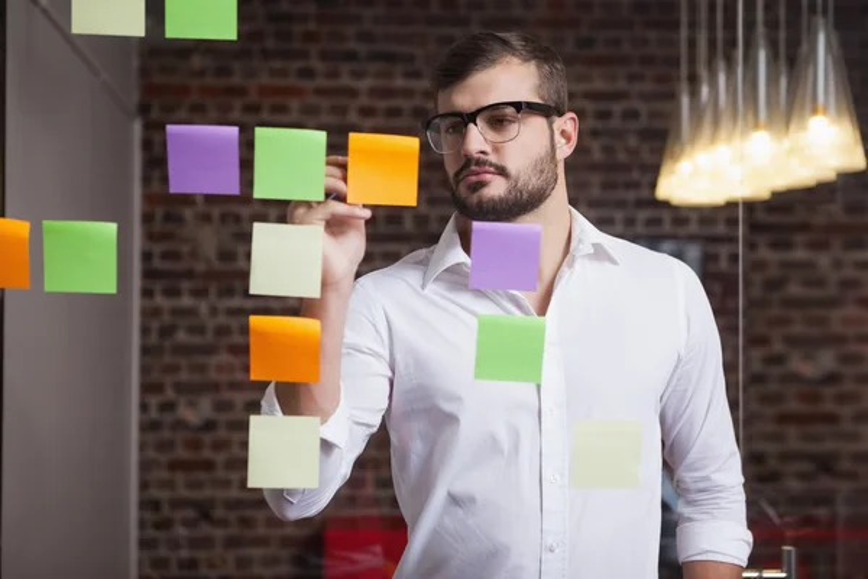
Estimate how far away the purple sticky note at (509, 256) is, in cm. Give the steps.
Edge pixels: (470, 255), (540, 255)
Physical size: about 7.5 cm
Size in the image = 540 - 470 = 70 px
Focal length: about 2090 px
Depth = focal length * physical size / size in the image = 2090 * 7.5 / 70 = 223.9 cm
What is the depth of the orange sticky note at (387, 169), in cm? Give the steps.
Edge pixels: (384, 134), (384, 205)
Physical size: about 7.7 cm
Size in the image = 205 - 134 = 71 px
Depth = focal length * physical size / size in the image = 2090 * 7.7 / 71 = 226.7 cm
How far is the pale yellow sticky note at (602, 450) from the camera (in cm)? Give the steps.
Edge pixels: (572, 454), (640, 454)
Physical size: about 7.6 cm
Size in the image = 640 - 572 = 68 px
Depth = focal length * physical size / size in the image = 2090 * 7.6 / 68 = 233.6 cm
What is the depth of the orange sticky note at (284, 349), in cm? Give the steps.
Edge pixels: (248, 349), (320, 349)
Physical size: about 7.6 cm
Size in the image = 320 - 248 = 72 px
Depth = focal length * physical size / size in the image = 2090 * 7.6 / 72 = 220.6 cm
